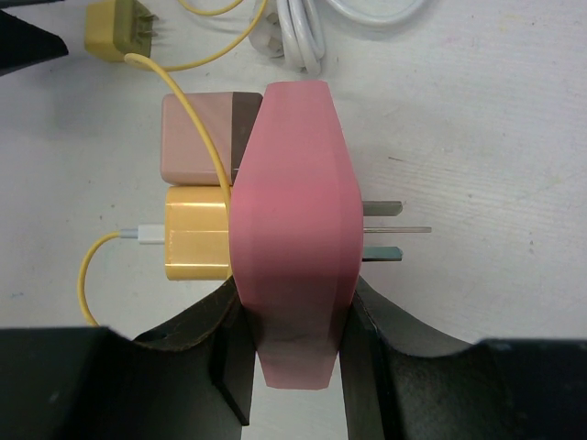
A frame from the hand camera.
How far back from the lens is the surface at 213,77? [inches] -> Estimated at 11.0 in.
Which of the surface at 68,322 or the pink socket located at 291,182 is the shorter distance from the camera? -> The pink socket located at 291,182 is closer.
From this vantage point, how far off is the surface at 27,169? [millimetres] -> I'd estimate 329 mm.
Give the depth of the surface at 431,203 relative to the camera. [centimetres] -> I'd estimate 23.1 cm.
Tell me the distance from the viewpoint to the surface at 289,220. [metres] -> The surface at 289,220 sits about 0.081 m away.
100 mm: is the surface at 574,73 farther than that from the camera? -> yep
